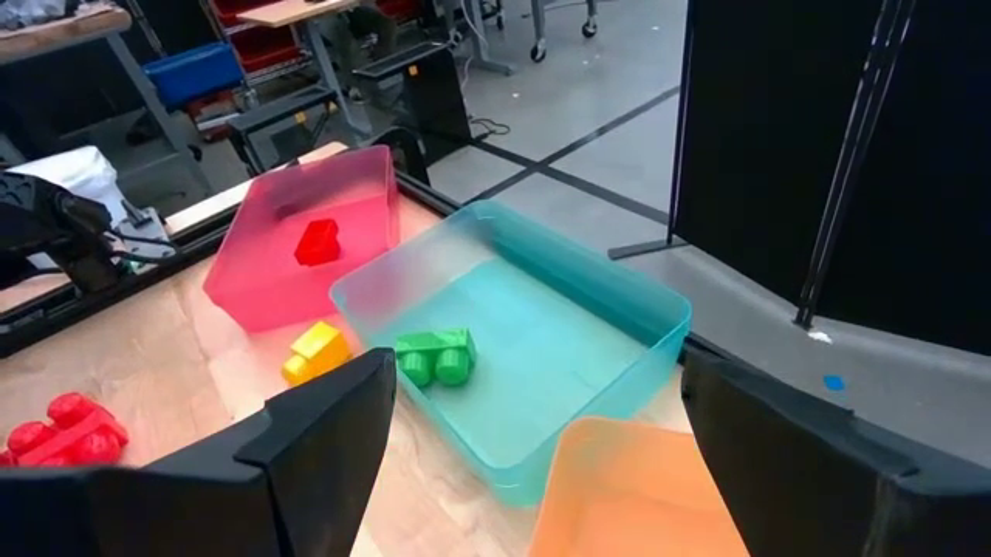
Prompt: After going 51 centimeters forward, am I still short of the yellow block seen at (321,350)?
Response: No

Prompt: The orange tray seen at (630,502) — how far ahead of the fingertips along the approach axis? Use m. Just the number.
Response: 0.154

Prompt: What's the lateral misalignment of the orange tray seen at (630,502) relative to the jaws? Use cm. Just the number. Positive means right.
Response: 7.4

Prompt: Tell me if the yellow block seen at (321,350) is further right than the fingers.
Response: No

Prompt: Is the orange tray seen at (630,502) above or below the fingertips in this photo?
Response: Below

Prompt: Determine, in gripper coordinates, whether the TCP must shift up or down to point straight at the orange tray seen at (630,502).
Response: down

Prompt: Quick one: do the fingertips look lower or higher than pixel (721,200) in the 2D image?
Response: Lower

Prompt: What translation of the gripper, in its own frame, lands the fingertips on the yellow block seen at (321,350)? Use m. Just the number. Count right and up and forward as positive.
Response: -0.167, -0.156, 0.294

